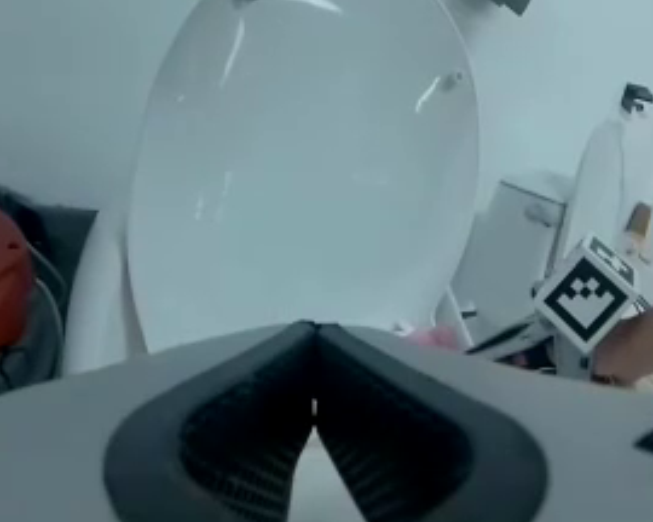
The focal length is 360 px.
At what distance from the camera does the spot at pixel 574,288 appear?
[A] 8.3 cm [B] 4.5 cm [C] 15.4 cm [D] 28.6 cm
D
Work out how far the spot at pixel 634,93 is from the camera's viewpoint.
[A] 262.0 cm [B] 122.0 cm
B
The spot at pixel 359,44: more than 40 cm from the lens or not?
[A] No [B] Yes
A
